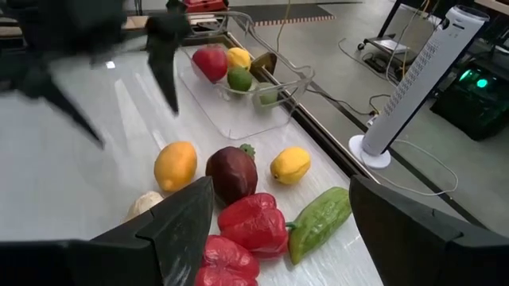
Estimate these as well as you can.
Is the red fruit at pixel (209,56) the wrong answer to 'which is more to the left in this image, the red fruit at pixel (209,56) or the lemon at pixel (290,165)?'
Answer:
No.
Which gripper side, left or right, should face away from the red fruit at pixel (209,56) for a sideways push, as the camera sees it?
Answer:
Right.
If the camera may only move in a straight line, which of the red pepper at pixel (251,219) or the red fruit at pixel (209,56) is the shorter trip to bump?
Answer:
The red pepper.
